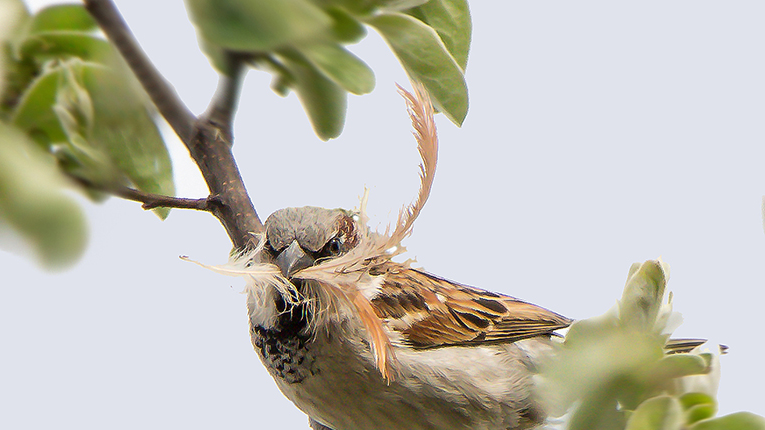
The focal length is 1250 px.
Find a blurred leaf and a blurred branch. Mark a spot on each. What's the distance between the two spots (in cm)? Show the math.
Blurred leaf: at (27, 194), depth ~ 29.1 cm
Blurred branch: at (150, 197), depth ~ 42.6 cm
Gap in the image plane ~ 1.5 cm
Depth gap = 42.6 - 29.1 = 13.5 cm
Distance = sqrt(gap in the image plane**2 + depth gap**2) = sqrt(1.5**2 + 13.5**2) = 13.6 cm
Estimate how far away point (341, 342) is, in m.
0.623
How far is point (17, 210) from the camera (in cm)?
29.2
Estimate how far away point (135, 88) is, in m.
0.342
